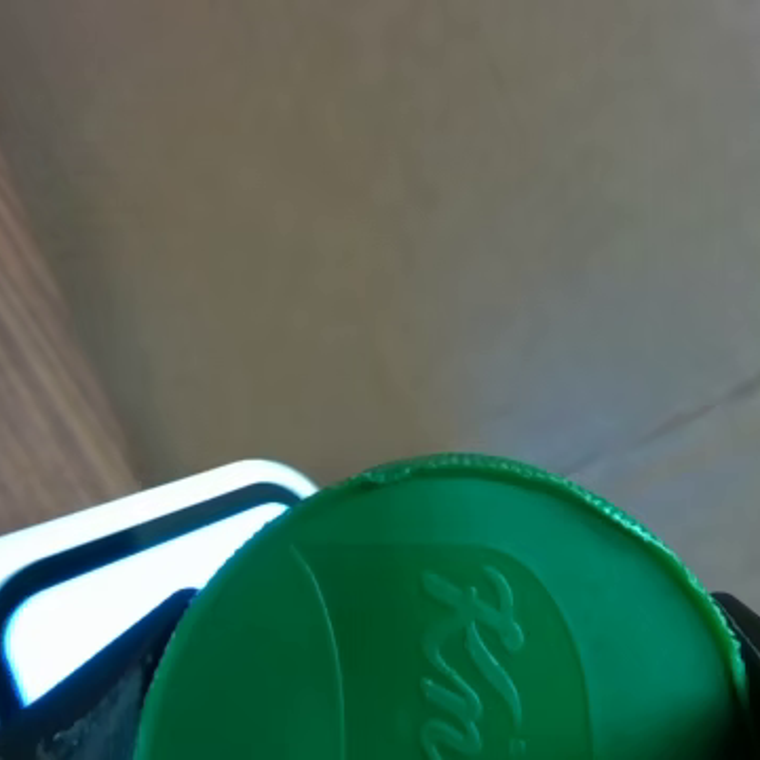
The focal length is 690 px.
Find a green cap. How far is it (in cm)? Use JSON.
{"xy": [459, 615], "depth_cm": 7.2}
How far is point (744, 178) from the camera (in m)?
0.204
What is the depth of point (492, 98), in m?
0.231
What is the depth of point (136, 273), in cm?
28.3
